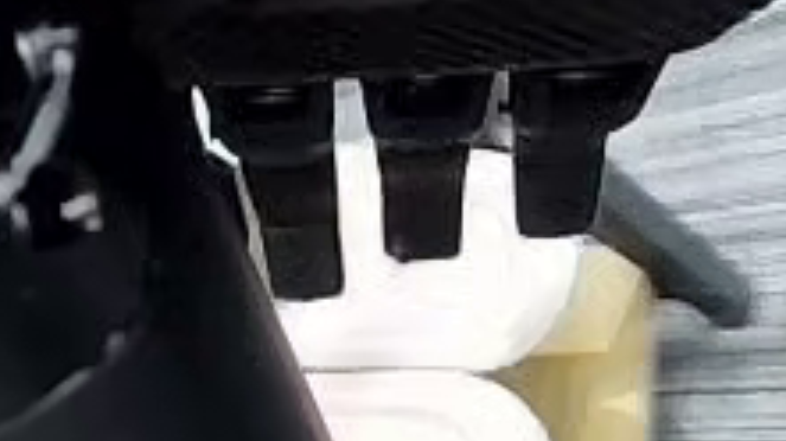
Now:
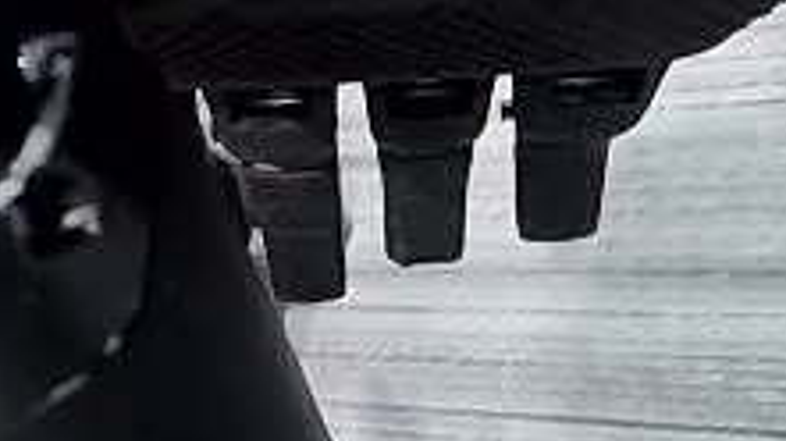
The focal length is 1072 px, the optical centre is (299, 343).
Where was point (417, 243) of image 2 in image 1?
on the gripper
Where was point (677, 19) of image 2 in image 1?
on the gripper
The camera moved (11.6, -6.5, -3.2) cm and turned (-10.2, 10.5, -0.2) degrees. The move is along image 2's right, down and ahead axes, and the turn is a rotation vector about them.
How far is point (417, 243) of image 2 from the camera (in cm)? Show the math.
Same point in image 1: it moves with the camera, so can't triangulate
Depth ~ 15.3 cm
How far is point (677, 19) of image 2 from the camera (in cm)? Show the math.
Same point in image 1: it moves with the camera, so can't triangulate
Depth ~ 7.3 cm
